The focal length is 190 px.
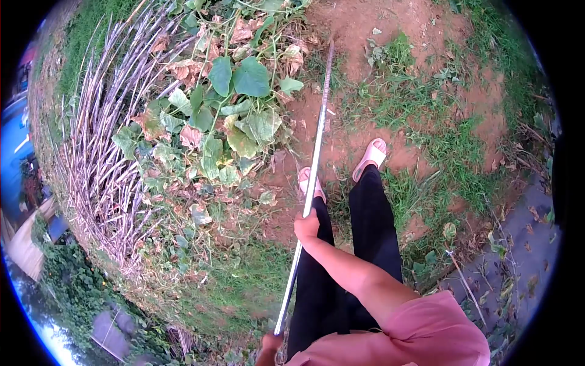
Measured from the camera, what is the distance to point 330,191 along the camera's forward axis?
959mm

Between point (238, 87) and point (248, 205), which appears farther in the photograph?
point (248, 205)

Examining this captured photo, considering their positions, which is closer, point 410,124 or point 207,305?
point 410,124

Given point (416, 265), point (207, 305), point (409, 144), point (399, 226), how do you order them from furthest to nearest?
point (207, 305), point (416, 265), point (399, 226), point (409, 144)

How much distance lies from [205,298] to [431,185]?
2.38 meters

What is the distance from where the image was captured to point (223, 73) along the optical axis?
19.77 inches

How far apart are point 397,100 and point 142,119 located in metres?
1.05

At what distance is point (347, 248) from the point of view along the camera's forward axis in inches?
43.13

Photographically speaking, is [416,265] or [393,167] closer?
[393,167]

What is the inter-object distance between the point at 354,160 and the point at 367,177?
15.8cm

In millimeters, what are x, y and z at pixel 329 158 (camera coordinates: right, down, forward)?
(243, -116, 911)

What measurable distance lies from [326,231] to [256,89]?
64.8 cm

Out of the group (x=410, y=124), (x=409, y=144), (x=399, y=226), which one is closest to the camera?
(x=410, y=124)

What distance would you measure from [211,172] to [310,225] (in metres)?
0.51

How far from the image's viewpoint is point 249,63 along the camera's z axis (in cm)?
44.3

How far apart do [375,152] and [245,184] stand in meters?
0.63

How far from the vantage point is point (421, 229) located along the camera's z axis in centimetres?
105.8

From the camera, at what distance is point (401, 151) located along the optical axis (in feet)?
2.75

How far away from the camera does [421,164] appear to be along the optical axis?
85.5cm

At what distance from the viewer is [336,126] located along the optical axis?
2.644 feet

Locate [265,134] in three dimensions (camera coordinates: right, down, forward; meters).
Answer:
(-0.050, -0.157, 0.609)

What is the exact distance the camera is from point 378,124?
758 millimetres

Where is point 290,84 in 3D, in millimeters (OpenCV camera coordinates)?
(33, -327, 570)
